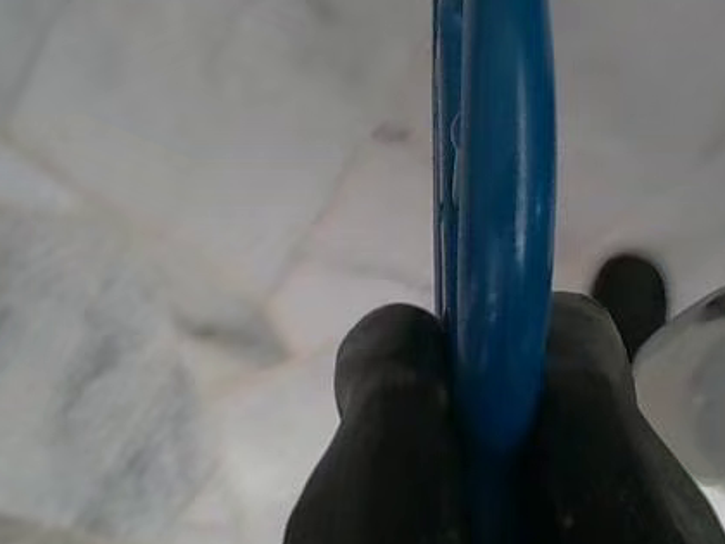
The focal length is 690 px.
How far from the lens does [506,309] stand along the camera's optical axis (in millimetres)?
64

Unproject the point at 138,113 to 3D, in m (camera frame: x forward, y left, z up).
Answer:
(0.665, 0.205, 0.145)

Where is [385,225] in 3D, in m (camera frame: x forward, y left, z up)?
(0.629, -0.022, 0.041)

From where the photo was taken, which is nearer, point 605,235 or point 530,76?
point 530,76

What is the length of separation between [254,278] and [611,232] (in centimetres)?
32.5

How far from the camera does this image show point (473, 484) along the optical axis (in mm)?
66

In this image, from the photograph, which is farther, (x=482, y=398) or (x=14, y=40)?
(x=14, y=40)

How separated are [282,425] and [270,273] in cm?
14.5

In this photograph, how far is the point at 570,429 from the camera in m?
0.064

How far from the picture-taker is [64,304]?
0.693 m

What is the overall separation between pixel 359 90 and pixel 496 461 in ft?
1.921

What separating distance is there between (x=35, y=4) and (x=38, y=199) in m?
0.179

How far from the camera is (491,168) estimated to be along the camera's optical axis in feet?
0.209

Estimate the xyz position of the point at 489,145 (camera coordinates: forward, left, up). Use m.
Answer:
(0.064, -0.012, 0.012)

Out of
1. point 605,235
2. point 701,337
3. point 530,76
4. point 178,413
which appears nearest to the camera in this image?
point 530,76

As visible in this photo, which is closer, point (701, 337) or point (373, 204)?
point (701, 337)

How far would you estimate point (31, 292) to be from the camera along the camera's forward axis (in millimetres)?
699

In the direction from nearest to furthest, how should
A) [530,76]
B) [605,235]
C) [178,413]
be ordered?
[530,76]
[605,235]
[178,413]

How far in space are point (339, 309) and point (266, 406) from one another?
0.117 metres

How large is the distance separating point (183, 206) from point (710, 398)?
1.666 ft

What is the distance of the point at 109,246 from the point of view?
68.0 centimetres

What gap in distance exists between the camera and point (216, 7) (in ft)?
2.111

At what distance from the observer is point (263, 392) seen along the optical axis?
0.661 m
